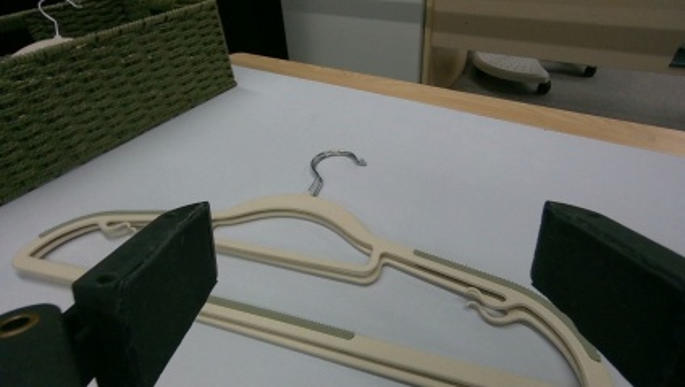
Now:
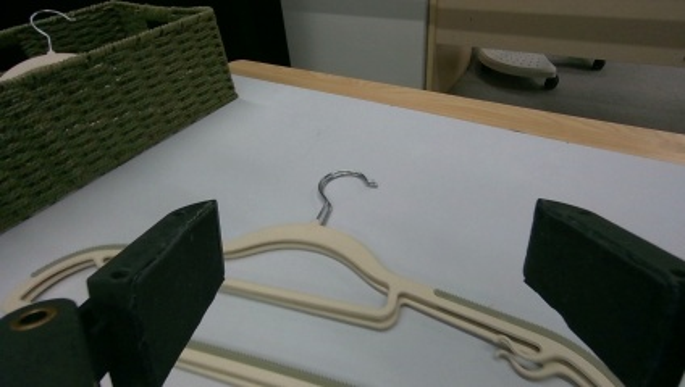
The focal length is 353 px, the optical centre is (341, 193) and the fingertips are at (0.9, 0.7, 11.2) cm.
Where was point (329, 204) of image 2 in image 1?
[320, 178]
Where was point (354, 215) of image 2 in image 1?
[344, 187]
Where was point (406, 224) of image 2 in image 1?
[391, 197]
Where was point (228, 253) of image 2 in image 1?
[224, 221]
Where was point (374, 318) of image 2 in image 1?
[357, 274]
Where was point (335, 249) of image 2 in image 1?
[324, 216]
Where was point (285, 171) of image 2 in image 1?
[280, 150]
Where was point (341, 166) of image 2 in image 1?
[333, 147]
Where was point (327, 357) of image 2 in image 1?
[313, 306]
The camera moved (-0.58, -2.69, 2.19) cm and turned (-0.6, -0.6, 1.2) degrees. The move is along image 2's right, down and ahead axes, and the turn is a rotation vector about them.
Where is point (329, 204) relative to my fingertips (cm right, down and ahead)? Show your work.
Match in image 1: (320, 178)
Lens distortion: small
Corrected for the turn = (320, 178) rotated by (0.6, 0.6, -1.2) degrees = (323, 175)
Disparity in y = 175 - 204 = -29 px
Pixels from centre = 175 - 193 = -18 px
Depth = (focal length * move down - pixels from centre * move ahead) / disparity = (353 * (-2.69) - (-18) * 2.19) / (-29) = (-949.57 - (-39.42)) / (-29) = -910.15 / (-29) = 31.4 cm
Right of the camera = (x - centre x) * depth / focal length = (329 - 341) * 31.4 / 353 = -1.1 cm
Down from the camera = (y - centre y) * depth / focal length = (204 - 193) * 31.4 / 353 = 1.0 cm
From the fingertips = (right, down, depth) - fingertips = (-1.1, 1.0, 31.4) - (0.9, 0.7, 11.2) = (-2.0, 0.3, 20.2) cm
Would the fingertips close on that exact spot? no
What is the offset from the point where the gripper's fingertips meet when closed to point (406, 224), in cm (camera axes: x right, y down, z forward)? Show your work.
Match in image 1: (391, 197)
Lens distortion: small
Corrected for the turn = (391, 197) rotated by (0.6, 0.6, -1.2) degrees = (395, 192)
Disparity in y = 192 - 224 = -32 px
Pixels from centre = 192 - 193 = -1 px
Depth = (focal length * move down - pixels from centre * move ahead) / disparity = (353 * (-2.69) - (-1) * 2.19) / (-32) = (-949.57 - (-2.19)) / (-32) = -947.38 / (-32) = 29.6 cm
Right of the camera = (x - centre x) * depth / focal length = (406 - 341) * 29.6 / 353 = 5.5 cm
Down from the camera = (y - centre y) * depth / focal length = (224 - 193) * 29.6 / 353 = 2.6 cm
From the fingertips = (right, down, depth) - fingertips = (5.5, 2.6, 29.6) - (0.9, 0.7, 11.2) = (4.6, 1.9, 18.4) cm
Would the fingertips close on that exact spot? no
